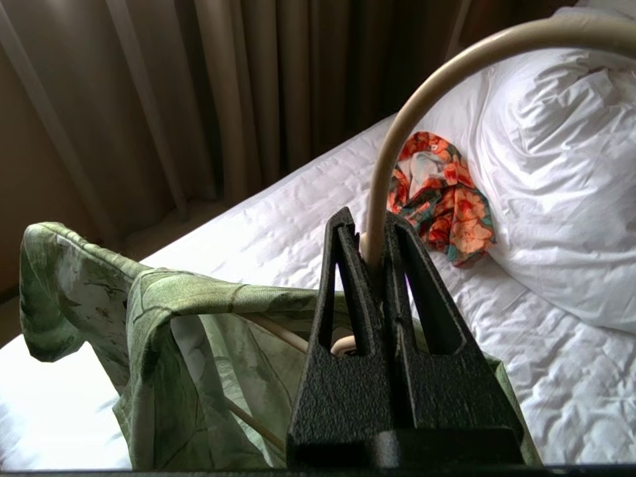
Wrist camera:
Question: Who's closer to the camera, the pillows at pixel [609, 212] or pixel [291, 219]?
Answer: Should be the pillows at pixel [609, 212].

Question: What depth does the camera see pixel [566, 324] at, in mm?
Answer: Roughly 943 millimetres.

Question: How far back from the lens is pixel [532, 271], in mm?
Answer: The camera is 968 millimetres from pixel [532, 271].

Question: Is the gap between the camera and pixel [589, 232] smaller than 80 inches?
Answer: yes

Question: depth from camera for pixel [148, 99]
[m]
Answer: About 1.71 metres from the camera.

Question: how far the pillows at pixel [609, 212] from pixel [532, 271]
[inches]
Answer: The distance is about 8 inches.

